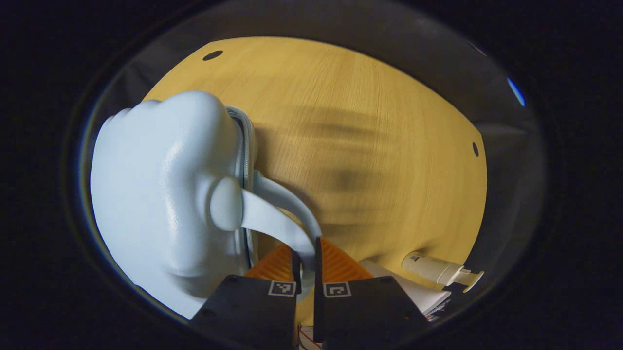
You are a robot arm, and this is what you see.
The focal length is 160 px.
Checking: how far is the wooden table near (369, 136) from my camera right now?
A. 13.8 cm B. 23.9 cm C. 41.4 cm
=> B. 23.9 cm
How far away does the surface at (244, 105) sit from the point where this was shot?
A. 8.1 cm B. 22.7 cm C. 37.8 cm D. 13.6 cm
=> B. 22.7 cm
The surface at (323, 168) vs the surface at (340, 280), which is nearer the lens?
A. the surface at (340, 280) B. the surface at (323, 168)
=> A. the surface at (340, 280)
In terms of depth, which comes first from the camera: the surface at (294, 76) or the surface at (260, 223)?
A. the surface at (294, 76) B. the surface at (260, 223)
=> B. the surface at (260, 223)
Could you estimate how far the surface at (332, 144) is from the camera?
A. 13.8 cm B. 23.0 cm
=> B. 23.0 cm
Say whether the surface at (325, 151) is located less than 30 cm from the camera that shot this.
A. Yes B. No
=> A. Yes
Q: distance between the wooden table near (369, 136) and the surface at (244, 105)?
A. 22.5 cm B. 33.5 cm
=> A. 22.5 cm
